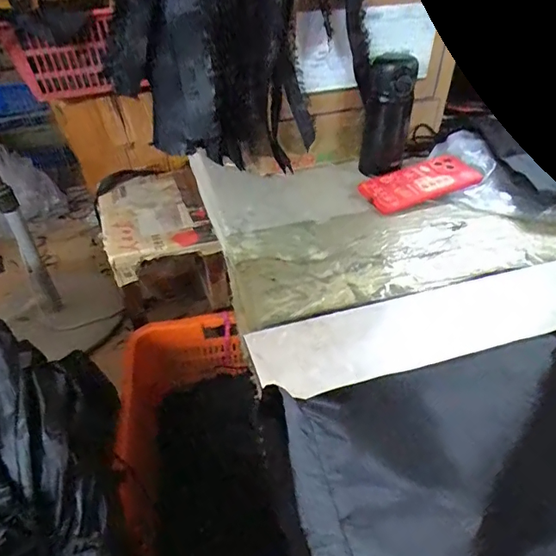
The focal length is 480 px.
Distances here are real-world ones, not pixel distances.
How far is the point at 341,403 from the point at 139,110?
985 millimetres

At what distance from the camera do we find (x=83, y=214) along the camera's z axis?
171.4 cm

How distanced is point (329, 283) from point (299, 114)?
25.6 cm

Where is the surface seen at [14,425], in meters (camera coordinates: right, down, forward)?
(-0.381, 0.213, 0.693)

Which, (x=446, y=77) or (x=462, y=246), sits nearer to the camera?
(x=462, y=246)

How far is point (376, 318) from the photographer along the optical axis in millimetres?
480

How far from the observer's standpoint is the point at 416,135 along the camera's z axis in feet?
2.45

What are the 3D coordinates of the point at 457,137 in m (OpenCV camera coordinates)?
(0.270, -0.211, 0.720)

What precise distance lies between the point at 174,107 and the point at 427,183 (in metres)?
0.35

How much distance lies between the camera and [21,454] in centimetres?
68.2

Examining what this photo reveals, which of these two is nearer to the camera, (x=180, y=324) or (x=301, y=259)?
(x=301, y=259)

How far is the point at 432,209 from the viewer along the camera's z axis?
0.64m

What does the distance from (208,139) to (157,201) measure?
0.51m

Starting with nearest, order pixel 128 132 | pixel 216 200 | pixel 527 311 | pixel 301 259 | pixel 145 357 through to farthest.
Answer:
pixel 527 311 → pixel 301 259 → pixel 216 200 → pixel 145 357 → pixel 128 132

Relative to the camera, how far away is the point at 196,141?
63.1 cm

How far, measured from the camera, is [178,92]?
57.9 centimetres

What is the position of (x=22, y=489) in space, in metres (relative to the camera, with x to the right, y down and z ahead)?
(-0.356, 0.295, 0.670)

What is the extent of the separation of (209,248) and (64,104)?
46.3cm

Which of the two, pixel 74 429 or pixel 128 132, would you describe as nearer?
pixel 74 429

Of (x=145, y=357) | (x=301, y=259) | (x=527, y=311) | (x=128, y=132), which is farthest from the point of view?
(x=128, y=132)

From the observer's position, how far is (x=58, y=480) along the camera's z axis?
26.85 inches

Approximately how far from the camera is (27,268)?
1.50 meters

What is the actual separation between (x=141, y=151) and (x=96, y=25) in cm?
36.5
